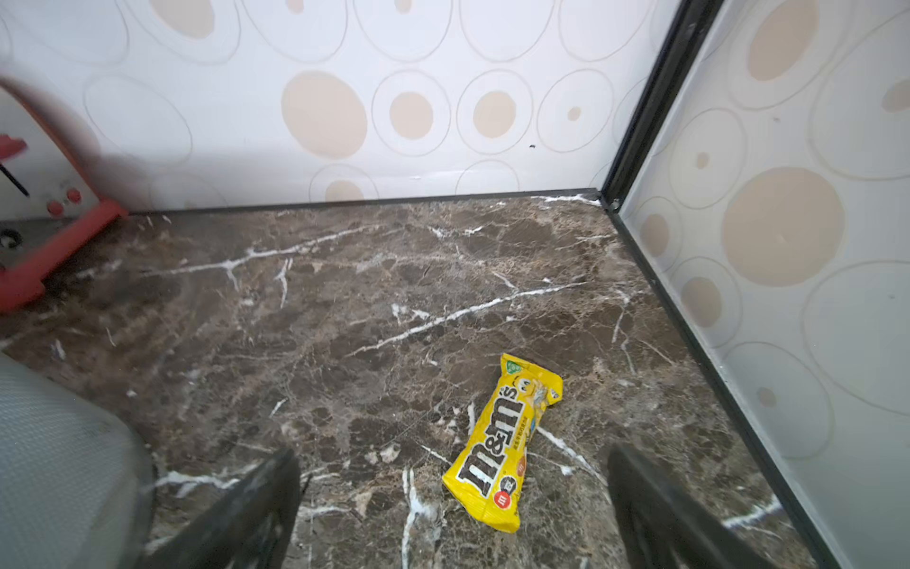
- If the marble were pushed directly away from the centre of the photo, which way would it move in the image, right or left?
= left
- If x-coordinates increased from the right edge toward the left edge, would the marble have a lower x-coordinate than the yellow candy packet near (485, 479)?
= no
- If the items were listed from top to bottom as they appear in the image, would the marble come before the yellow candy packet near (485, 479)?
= yes
